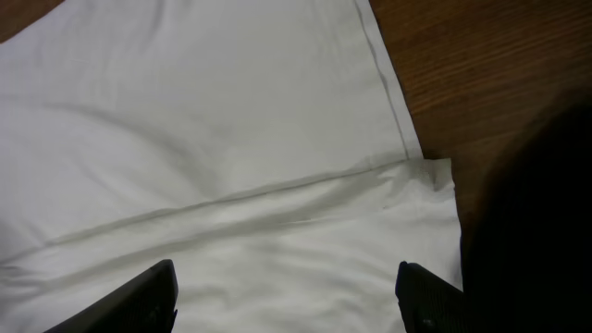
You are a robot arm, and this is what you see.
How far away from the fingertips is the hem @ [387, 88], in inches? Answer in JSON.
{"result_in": 6.2}
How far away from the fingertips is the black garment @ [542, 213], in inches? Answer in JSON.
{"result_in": 6.6}
